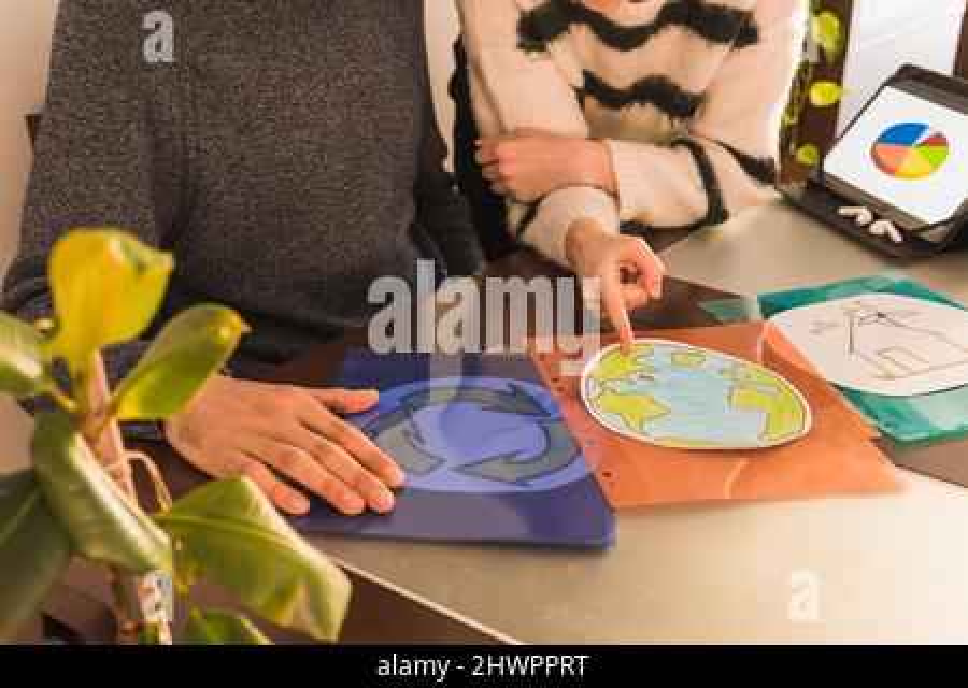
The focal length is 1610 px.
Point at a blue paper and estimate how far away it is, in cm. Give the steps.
Location: (474, 456)
Edges: (340, 383), (611, 512)
Apparent size = √((611 − 340)² + (512 − 383)²) = 300 px
Physical size ≈ 22.7 cm
Depth = focal length × physical size / apparent size = 1610 × 22.7 / 300 = 121.8 cm
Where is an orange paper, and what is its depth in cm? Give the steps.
Location: (734, 469)
Edges: (571, 426), (889, 461)
Apparent size = √((889 − 571)² + (461 − 426)²) = 320 px
Physical size ≈ 24.2 cm
Depth = focal length × physical size / apparent size = 1610 × 24.2 / 320 = 121.8 cm
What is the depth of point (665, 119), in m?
1.71
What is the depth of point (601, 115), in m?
1.73
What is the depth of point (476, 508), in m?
1.16
